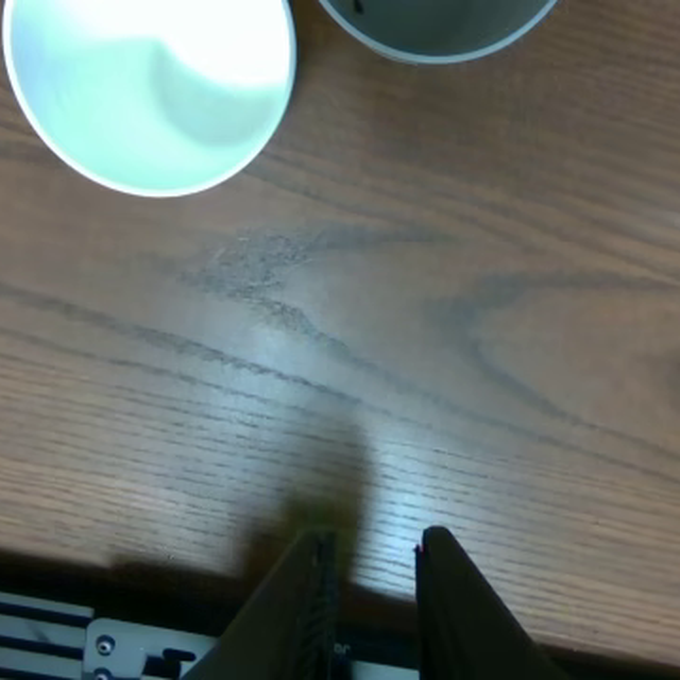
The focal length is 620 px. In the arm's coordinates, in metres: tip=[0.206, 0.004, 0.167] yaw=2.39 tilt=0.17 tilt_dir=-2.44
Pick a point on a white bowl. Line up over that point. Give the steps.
White bowl: pixel (153, 78)
Going straight down, the gripper lands at: (352, 301)
Gap right in the image ≈ -0.075 m
Gap up in the image ≈ 0.089 m
Image right, in the arm's axes = (cos(yaw), sin(yaw)) = (cos(2.39), sin(2.39)) = (-0.731, 0.683)
Image up, in the arm's axes = (-sin(yaw), cos(yaw)) = (-0.683, -0.731)
Move = gap right · image right + gap up · image up = -0.075 · (-0.731, 0.683) + 0.089 · (-0.683, -0.731) = (-0.006, -0.116) m
New position = tip + move = (0.206, 0.004) + (-0.006, -0.116) = (0.200, -0.112) m
Length of the move = √((-0.006)² + (-0.116)²) = 0.116 m
Lined up already (within 0.02 m)? 0.116 ≥ 0.02, so no
